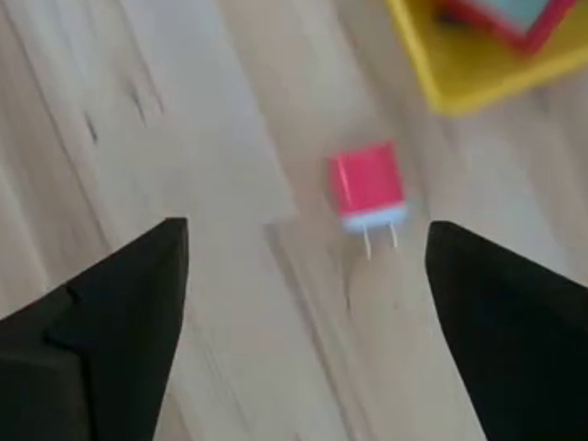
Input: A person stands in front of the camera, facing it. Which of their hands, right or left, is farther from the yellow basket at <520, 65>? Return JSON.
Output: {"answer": "right"}
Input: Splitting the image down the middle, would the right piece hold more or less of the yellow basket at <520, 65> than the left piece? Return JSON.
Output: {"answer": "more"}
